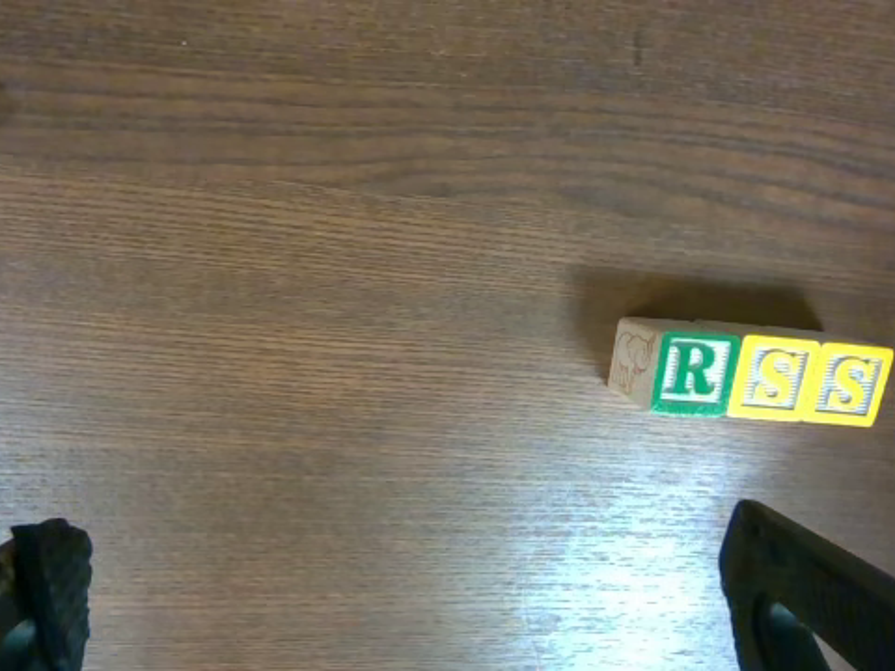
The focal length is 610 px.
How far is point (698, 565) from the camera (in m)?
0.263
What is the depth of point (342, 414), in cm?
23.0
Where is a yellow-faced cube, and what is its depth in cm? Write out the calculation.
Position in the image: (853, 371)
Endpoints: (836, 424), (856, 344)
Apparent span = √((856 − 836)² + (424 − 344)²) = 82 px
Real span ≈ 3.0 cm
Distance = focal length × real span ÷ apparent span = 610 × 3.0 ÷ 82 = 22.3 cm
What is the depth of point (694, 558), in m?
0.262
